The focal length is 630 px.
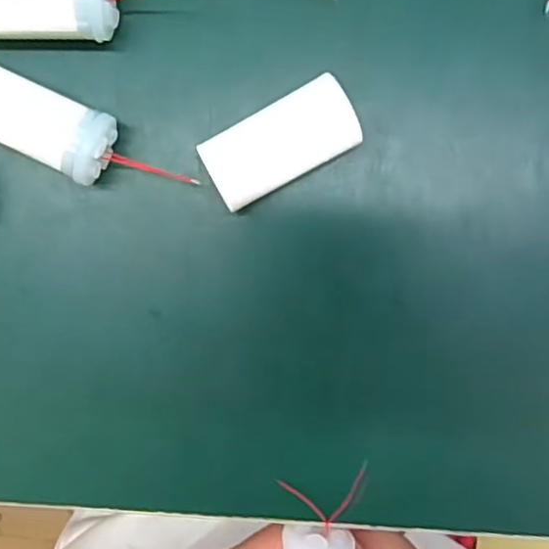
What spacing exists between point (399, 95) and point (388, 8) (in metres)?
0.024

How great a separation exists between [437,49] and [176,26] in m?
0.074

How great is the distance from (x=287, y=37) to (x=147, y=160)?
0.053 metres

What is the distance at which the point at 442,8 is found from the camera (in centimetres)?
18.4

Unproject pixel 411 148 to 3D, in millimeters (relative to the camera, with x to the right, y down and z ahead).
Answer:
(37, -36, 186)

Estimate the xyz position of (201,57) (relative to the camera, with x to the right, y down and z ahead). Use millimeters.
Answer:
(-22, -63, 183)

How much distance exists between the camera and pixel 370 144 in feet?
0.609

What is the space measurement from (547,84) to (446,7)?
3.5 cm

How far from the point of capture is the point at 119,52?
0.600ft

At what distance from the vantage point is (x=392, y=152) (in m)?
0.186

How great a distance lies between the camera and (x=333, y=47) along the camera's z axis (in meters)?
0.182

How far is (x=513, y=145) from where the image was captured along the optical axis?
0.613 ft

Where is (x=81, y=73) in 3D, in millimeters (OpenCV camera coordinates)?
(-58, -60, 181)

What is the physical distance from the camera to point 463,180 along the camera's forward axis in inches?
7.32

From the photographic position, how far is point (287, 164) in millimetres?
171

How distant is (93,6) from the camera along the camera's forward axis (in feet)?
0.538
